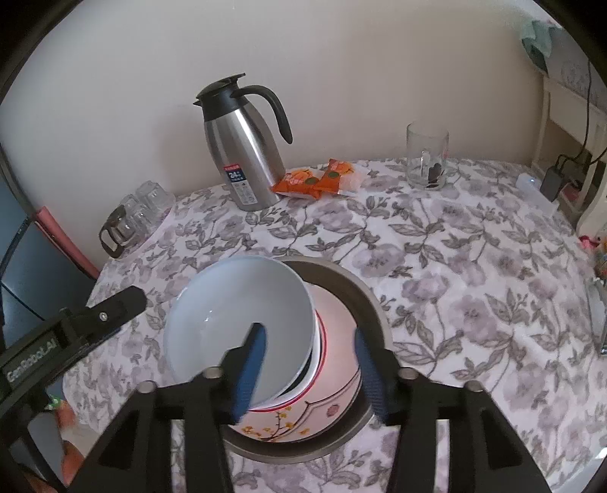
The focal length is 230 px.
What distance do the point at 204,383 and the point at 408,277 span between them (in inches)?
11.32

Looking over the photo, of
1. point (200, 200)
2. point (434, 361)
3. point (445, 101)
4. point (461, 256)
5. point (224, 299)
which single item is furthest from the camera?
point (200, 200)

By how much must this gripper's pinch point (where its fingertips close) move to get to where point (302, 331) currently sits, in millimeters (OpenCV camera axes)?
(-4, 4, 12)

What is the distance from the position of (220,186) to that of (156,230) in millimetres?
219

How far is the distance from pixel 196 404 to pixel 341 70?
1.807ft

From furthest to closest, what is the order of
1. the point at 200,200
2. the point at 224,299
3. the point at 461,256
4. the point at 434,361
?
the point at 200,200 → the point at 461,256 → the point at 434,361 → the point at 224,299

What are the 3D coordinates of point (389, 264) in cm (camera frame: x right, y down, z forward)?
(11.5, -0.4, 31.6)

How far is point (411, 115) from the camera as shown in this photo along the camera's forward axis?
1.339 feet

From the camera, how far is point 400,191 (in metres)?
0.40

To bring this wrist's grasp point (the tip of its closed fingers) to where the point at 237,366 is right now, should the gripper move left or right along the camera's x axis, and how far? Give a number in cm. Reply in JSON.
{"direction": "left", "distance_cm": 2.8}

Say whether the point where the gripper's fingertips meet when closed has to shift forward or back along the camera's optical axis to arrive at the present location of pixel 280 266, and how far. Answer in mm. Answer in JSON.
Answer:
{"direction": "forward", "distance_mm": 37}

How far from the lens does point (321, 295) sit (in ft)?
0.82

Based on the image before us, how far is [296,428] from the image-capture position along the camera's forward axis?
0.18 metres

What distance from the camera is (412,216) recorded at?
35.6 centimetres

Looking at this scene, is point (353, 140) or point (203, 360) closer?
point (203, 360)

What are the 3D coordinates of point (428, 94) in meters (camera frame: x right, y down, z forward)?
(0.265, -0.382, 0.357)

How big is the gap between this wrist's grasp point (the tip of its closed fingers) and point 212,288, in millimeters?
93

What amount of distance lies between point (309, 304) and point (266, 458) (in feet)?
0.51

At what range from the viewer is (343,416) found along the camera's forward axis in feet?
0.56

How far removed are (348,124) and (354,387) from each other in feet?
1.68

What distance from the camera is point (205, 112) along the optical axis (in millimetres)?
317

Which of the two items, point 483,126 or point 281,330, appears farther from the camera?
point 483,126

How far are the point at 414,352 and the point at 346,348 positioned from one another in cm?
9.2

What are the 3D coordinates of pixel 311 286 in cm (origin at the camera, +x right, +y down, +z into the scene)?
(0.4, 2.1, 25.7)

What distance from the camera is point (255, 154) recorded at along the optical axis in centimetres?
37.8

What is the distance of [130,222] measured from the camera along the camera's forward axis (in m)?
0.48
